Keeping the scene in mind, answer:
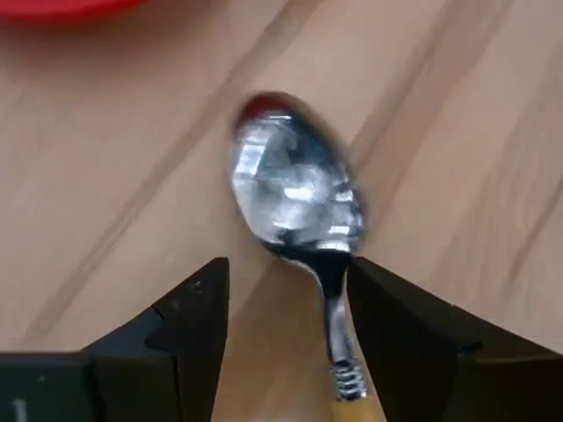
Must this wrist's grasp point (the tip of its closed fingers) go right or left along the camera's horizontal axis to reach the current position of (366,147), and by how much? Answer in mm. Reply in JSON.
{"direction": "right", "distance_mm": 26}

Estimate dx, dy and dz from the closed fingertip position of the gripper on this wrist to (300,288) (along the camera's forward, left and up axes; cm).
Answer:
(0.8, -0.4, -0.4)

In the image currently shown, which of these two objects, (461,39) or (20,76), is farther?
(461,39)

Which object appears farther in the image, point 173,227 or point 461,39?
point 461,39

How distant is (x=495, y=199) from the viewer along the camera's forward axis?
136 millimetres

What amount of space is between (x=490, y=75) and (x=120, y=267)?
145 millimetres

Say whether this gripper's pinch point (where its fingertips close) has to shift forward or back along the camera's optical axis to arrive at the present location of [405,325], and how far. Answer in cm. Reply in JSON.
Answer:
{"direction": "back", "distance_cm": 3.5}

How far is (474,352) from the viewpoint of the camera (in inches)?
2.35

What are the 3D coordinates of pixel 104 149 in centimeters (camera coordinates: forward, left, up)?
(11.3, 5.4, 1.9)

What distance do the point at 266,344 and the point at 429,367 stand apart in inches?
2.20

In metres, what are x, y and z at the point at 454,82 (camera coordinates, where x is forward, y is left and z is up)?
(0.141, -0.062, 0.046)

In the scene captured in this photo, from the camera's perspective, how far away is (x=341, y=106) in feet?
0.430

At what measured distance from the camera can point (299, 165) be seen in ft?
0.382

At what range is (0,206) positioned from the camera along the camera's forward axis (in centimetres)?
10.4

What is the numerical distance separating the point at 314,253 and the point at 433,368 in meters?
0.050

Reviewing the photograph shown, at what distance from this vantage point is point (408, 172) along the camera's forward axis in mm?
131

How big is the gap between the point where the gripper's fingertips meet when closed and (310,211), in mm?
21

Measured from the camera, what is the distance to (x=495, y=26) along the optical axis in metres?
0.149

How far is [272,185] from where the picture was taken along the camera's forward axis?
0.114 meters

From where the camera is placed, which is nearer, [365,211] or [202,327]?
[202,327]

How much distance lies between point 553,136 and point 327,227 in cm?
9.7

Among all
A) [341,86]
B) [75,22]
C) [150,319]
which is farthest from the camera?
[341,86]

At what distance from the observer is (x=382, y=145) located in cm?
13.1

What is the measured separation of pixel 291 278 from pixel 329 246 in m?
0.016

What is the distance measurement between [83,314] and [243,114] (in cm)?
7.7

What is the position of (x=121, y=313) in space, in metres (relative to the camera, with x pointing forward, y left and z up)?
(0.106, 0.046, -0.030)

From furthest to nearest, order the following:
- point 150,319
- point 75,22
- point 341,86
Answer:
point 341,86
point 75,22
point 150,319
